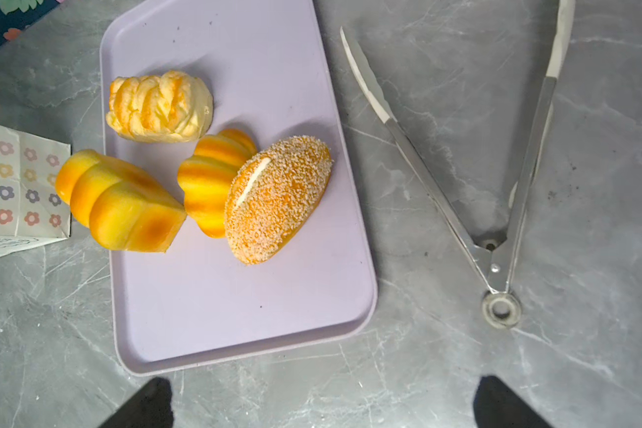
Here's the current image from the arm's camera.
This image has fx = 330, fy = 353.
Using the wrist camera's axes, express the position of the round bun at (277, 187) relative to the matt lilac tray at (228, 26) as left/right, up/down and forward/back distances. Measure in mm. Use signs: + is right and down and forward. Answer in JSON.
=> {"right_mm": 67, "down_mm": 165, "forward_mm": -109}
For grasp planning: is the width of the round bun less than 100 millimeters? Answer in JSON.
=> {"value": true}
